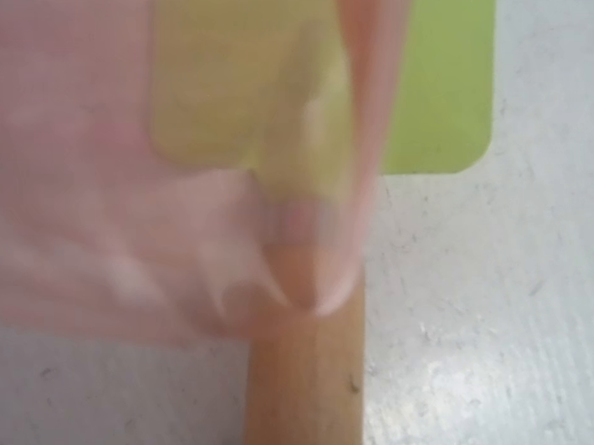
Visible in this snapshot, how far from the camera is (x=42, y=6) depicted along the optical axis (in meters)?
0.091

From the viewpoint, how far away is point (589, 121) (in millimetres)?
122

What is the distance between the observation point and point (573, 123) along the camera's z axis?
0.121 metres

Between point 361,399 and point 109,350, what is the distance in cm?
5.6

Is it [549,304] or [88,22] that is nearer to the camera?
[88,22]

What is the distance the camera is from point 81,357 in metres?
0.094

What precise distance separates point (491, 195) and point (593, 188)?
30mm

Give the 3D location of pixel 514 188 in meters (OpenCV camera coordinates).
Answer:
(0.056, -0.009, 0.117)

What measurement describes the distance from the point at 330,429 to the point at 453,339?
4.7 cm

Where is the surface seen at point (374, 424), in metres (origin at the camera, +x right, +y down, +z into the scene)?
(0.018, 0.046, 0.108)

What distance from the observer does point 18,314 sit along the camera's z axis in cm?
9.0

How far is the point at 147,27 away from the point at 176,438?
0.293ft

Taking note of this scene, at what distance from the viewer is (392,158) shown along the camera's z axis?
0.349 feet

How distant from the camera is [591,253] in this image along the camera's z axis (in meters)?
0.122

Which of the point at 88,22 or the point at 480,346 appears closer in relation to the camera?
the point at 88,22

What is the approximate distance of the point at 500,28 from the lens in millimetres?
116

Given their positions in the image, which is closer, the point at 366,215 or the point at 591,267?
the point at 366,215

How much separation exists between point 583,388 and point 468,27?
0.094 metres

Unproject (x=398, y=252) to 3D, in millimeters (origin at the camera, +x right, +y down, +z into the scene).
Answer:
(25, 7, 110)

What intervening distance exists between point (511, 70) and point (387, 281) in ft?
0.202

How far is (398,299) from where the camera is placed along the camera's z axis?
0.110 meters
